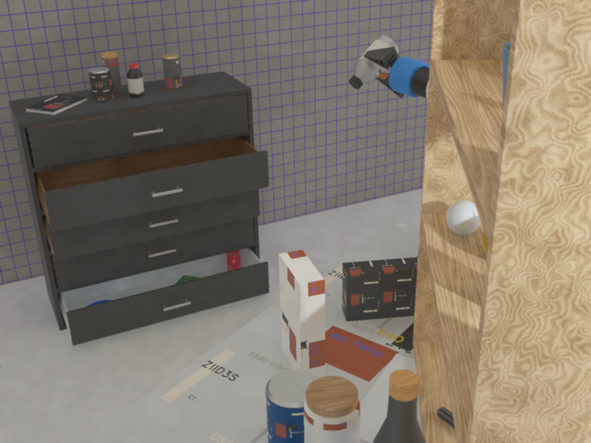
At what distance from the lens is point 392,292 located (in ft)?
3.99

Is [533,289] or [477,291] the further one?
[477,291]

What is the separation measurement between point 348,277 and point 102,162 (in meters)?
1.71

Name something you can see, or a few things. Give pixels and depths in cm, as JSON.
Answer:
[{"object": "jar", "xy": [332, 411], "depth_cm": 81.5}, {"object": "bottle", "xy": [368, 66], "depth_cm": 155.7}, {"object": "box", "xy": [379, 289], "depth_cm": 121.1}, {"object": "ball", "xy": [462, 217], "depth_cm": 96.4}]

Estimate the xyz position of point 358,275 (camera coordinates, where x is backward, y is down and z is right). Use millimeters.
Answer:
(-1194, 89, 105)

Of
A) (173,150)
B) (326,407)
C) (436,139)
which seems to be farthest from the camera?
(173,150)

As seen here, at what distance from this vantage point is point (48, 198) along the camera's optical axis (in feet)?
7.63

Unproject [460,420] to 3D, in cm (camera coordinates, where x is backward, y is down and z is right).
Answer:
(-66.1, 18.4, 15.2)

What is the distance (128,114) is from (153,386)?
3.110ft

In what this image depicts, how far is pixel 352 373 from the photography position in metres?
1.11

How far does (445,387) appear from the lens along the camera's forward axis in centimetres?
104.9

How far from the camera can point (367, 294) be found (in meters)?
1.21

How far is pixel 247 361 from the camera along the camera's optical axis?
44.89 inches

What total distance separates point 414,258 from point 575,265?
0.73 m

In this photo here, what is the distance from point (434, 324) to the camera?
1138 mm

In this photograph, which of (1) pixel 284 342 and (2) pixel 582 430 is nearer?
(2) pixel 582 430

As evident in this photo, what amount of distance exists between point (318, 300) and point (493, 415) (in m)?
0.48

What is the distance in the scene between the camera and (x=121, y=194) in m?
2.43
